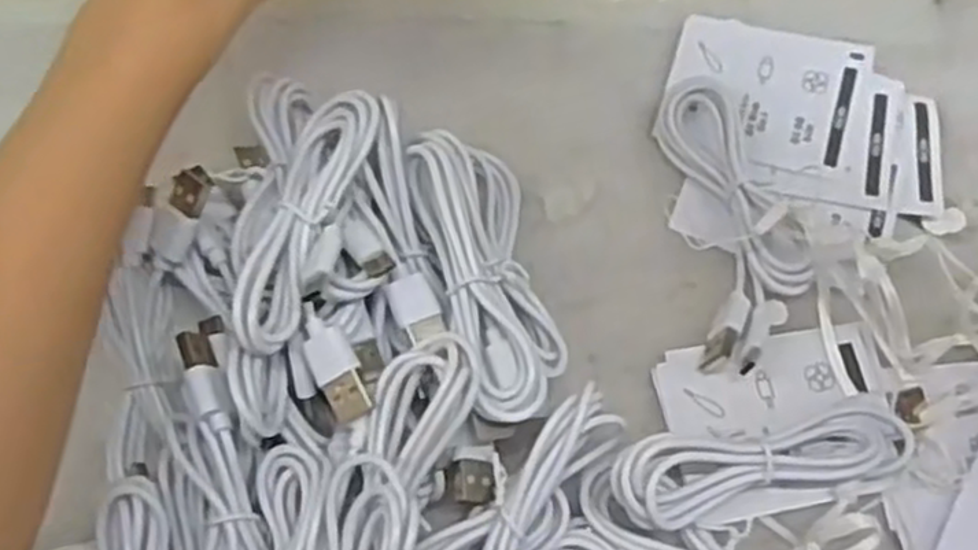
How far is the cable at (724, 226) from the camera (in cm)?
33.4
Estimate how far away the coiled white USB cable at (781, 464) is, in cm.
29.4
